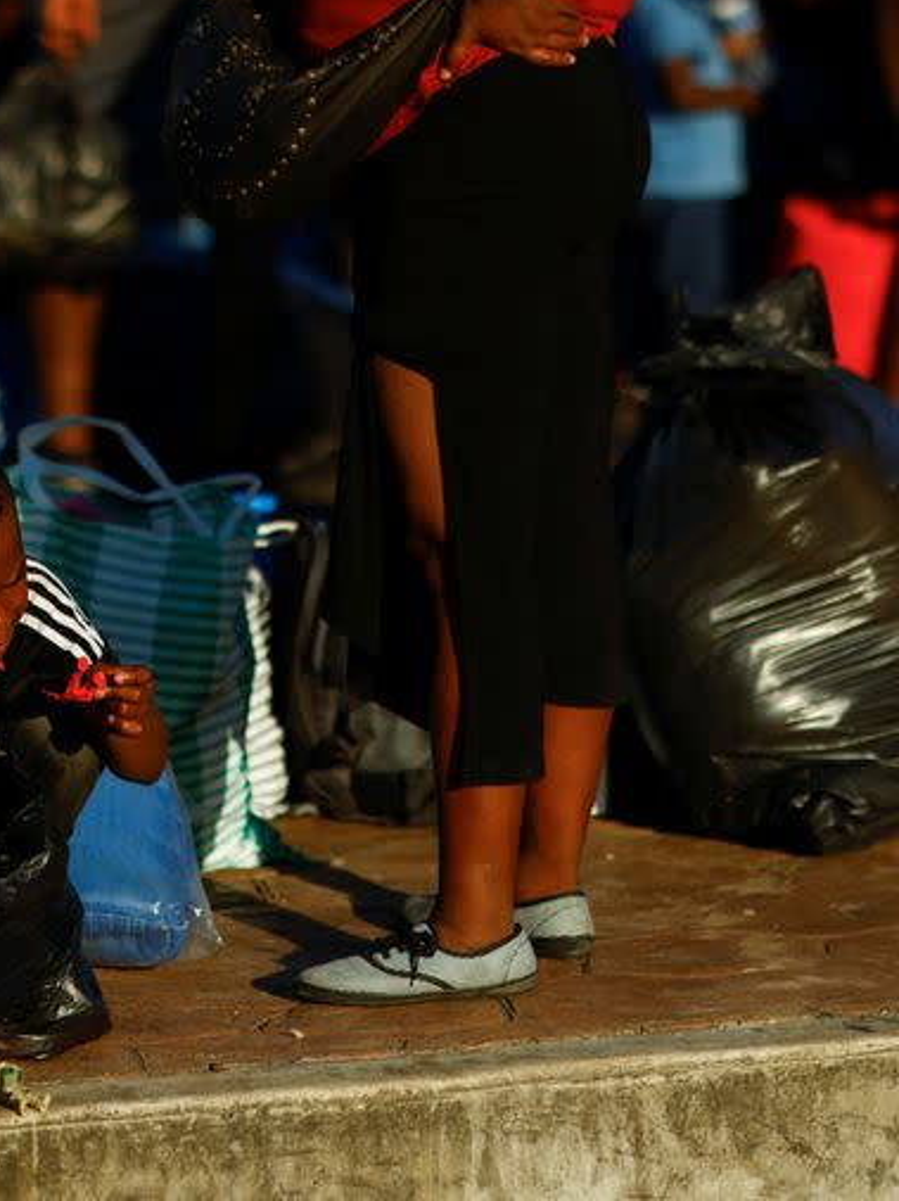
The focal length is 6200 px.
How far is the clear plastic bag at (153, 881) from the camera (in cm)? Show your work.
Opposite edges: (110, 773), (151, 966)
Actual size ≈ 30.7 cm
Size in the image = √((151 − 110)² + (966 − 773)²) = 197 px
Depth = focal length × actual size ÷ size in the image = 6200 × 30.7 ÷ 197 = 966.2 cm
